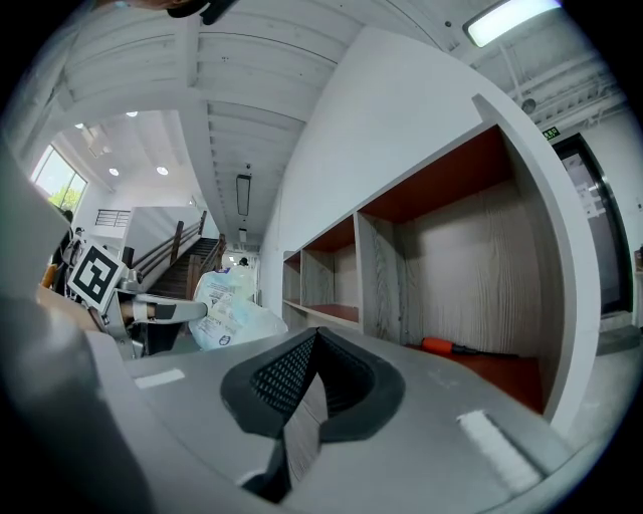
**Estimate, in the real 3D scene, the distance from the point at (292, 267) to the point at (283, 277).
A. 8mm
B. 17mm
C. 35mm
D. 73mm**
D

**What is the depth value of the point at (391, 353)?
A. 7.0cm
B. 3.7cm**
A

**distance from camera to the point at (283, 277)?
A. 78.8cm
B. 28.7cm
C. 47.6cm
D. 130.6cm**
A

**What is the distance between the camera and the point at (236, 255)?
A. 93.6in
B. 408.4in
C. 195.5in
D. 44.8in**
C

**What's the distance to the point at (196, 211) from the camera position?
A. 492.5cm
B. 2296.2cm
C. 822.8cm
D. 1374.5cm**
A

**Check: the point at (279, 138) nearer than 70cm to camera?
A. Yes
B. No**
B

